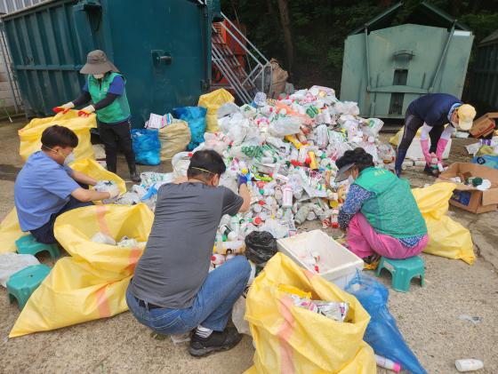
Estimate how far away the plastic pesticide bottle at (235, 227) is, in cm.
317.6
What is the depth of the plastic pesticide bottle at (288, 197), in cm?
359.6
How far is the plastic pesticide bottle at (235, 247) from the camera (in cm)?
284.0
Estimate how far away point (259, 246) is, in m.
2.70
